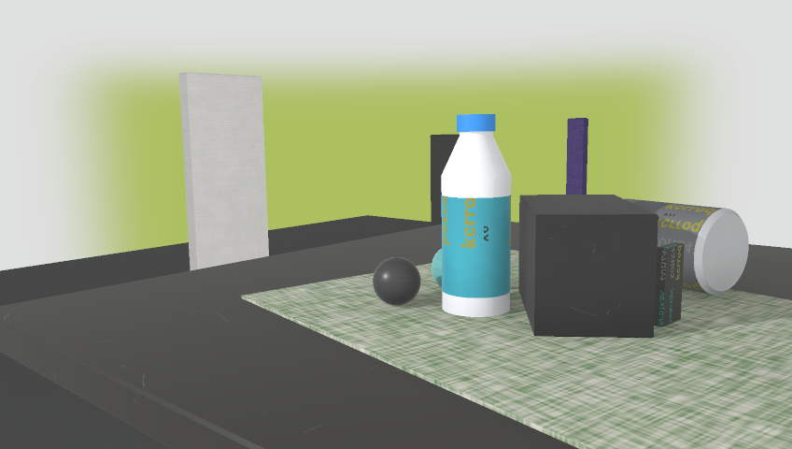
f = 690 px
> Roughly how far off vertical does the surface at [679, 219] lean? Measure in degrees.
49
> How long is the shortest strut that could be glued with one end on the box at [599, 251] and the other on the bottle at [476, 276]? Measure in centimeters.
1.2
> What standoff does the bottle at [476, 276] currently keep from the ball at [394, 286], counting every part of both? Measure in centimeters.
1.8
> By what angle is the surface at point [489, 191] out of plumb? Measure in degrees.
0
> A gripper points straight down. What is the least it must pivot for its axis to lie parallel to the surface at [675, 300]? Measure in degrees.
0
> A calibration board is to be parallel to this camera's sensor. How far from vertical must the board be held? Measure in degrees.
8
